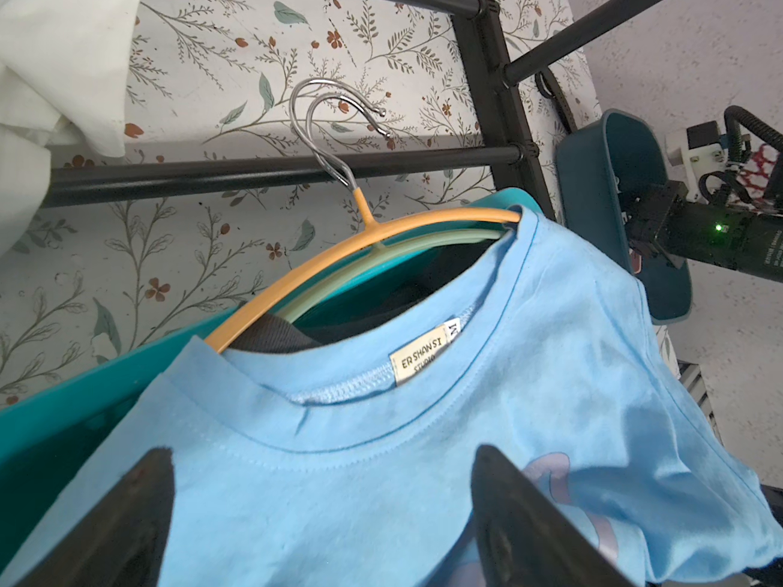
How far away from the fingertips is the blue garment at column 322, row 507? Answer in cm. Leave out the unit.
7.0
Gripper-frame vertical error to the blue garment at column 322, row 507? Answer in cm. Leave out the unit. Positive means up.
-6.3
